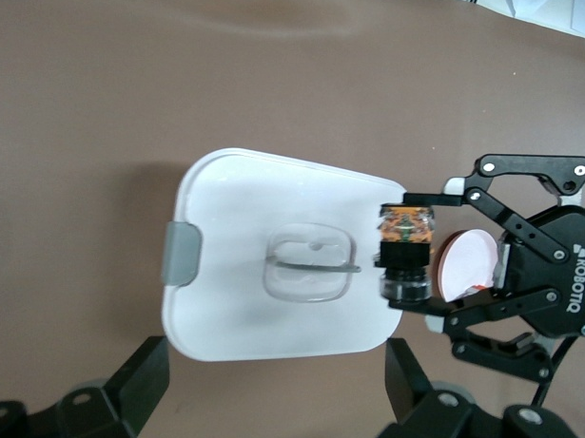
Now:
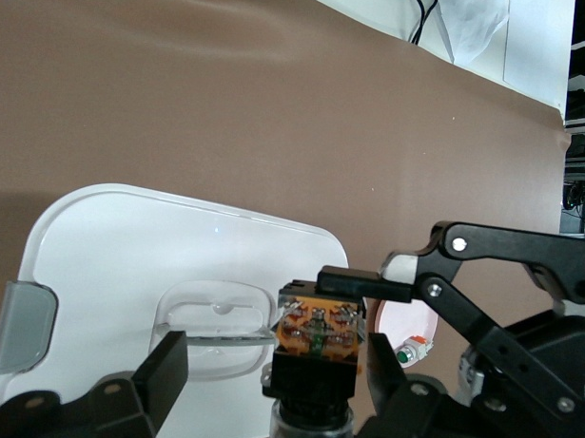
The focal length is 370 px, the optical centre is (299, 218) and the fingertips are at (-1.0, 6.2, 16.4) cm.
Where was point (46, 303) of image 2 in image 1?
[196, 237]
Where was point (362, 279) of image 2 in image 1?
[430, 194]
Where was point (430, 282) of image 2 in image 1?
[472, 192]
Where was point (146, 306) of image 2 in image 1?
[260, 242]
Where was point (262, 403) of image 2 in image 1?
[345, 324]
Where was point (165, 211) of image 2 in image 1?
[271, 168]
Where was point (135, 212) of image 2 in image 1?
[249, 169]
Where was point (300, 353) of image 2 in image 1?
[395, 240]
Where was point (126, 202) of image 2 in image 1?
[243, 162]
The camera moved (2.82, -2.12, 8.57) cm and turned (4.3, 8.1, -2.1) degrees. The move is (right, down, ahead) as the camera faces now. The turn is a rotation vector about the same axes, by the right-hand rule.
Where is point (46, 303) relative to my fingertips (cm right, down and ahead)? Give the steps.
Match in image 1: (196, 237)
Lens distortion: small
Corrected for the turn = (196, 237) rotated by (-4.3, -8.1, 2.1) degrees = (135, 262)
Disparity in x = 135 − 46 = 89 px
Pixels from centre = 135 − 299 = -164 px
Depth = (focal length × move right − pixels from centre × move ahead) / disparity = (370 × 2.82 − (-164) × 8.57) / 89 = (1043.4 − (-1405.48)) / 89 = 2448.88 / 89 = 27.5 cm
Right of the camera ≈ -19.1 cm
Down from the camera ≈ 6.4 cm
From the fingertips = (right, down, depth) − fingertips = (-19.1, 6.4, 27.5) − (-1.0, 6.2, 16.4) = (-18.1, 0.2, 11.1) cm
Is that point where the fingertips would close? no
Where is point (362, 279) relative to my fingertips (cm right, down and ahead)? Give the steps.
Match in image 1: (430, 194)
Lens distortion: small
Corrected for the turn = (430, 194) rotated by (-4.3, -8.1, 2.1) degrees = (374, 226)
Disparity in y = 226 − 279 = -53 px
Pixels from centre = 226 − 218 = 8 px
Depth = (focal length × move down − pixels from centre × move ahead) / disparity = (370 × (-2.12) − 8 × 8.57) / (-53) = (-784.4 − 68.56) / (-53) = -852.96 / (-53) = 16.1 cm
Right of the camera = (x − centre x) × depth / focal length = (362 − 299) × 16.1 / 370 = 2.7 cm
Down from the camera = (y − centre y) × depth / focal length = (279 − 218) × 16.1 / 370 = 2.7 cm
From the fingertips = (right, down, depth) − fingertips = (2.7, 2.7, 16.1) − (-1.0, 6.2, 16.4) = (3.7, -3.5, -0.3) cm
Is that point where the fingertips would close? no
